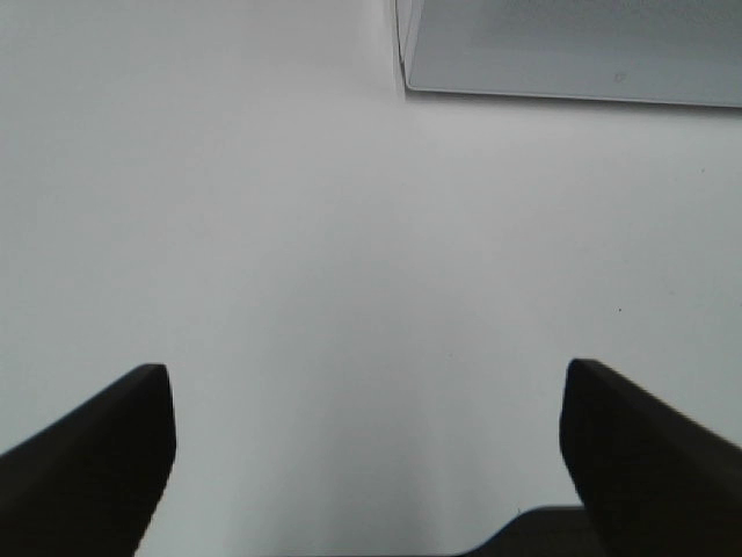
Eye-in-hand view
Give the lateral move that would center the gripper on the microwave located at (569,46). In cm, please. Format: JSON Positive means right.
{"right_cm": 15.0}
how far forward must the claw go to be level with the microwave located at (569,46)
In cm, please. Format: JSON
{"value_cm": 33.9}
